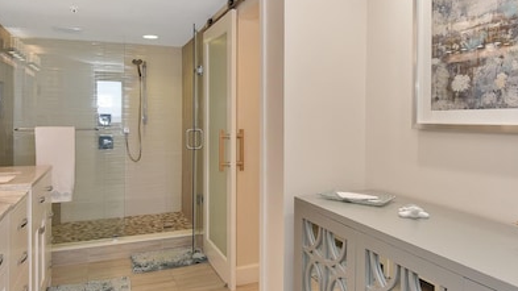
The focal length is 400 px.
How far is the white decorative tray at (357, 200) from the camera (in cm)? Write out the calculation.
Edges: (320, 194), (392, 201)
True span ≈ 32.7 cm
Apparent span = √((392 − 320)² + (201 − 194)²) = 72 px
Depth = focal length × true span ÷ apparent span = 400 × 32.7 ÷ 72 = 181.7 cm
